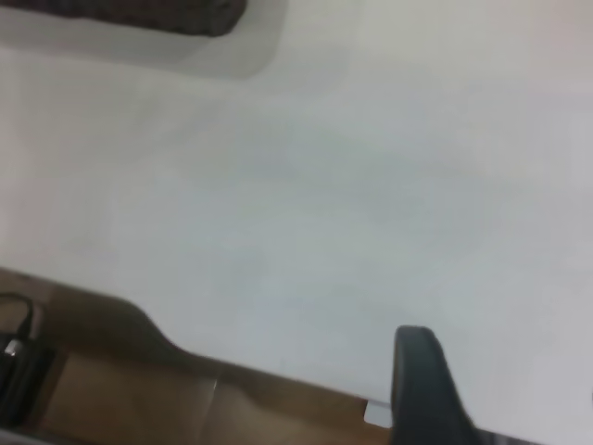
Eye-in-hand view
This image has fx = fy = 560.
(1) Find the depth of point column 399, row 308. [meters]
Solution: 0.411 meters
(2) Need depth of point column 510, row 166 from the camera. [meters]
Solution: 0.447 meters
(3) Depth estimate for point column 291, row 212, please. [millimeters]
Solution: 432 millimeters
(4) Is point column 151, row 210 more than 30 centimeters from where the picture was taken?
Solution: yep
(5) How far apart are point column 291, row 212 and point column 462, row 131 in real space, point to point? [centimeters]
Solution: 15.5 centimeters
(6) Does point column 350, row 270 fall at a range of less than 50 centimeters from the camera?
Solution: yep
